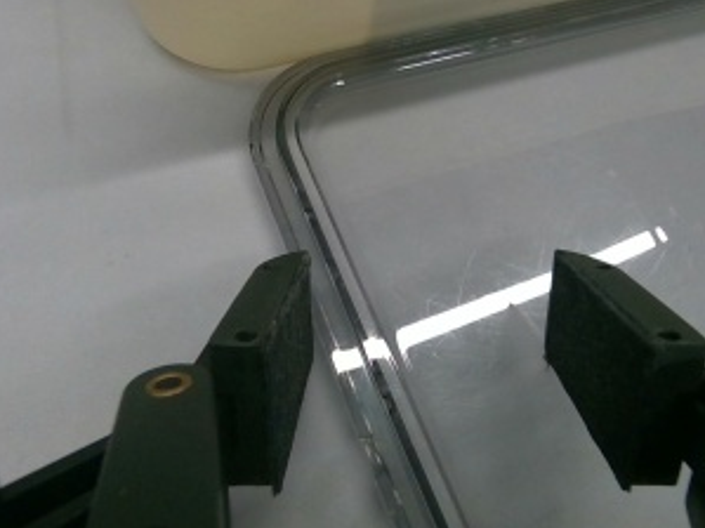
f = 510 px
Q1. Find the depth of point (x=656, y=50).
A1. around 16.3 centimetres

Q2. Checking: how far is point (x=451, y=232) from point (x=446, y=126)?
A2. around 3.3 centimetres

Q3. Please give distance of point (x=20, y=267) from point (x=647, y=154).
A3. around 16.1 centimetres

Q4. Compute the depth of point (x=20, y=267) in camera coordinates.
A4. around 11.1 centimetres

